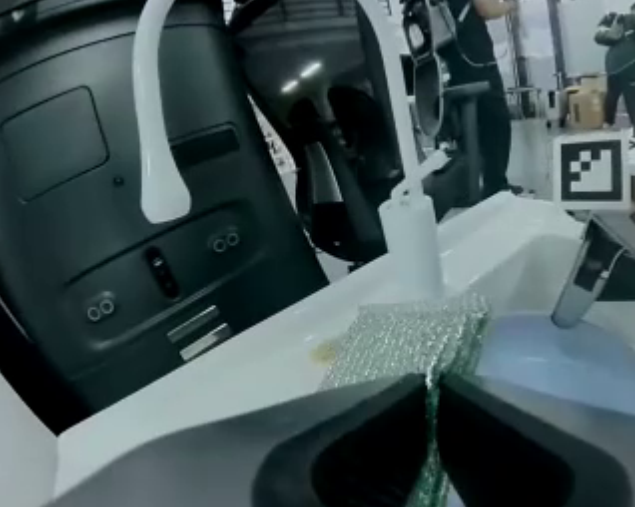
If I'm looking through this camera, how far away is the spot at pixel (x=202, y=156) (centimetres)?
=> 52.1 centimetres
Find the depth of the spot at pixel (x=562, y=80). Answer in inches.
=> 118.7 inches
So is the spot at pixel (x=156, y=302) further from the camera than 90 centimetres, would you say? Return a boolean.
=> false
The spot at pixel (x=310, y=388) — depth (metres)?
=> 0.281 metres
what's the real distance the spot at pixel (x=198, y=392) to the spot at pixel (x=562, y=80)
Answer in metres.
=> 5.260 metres
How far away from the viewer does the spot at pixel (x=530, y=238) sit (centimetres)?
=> 33.7 centimetres
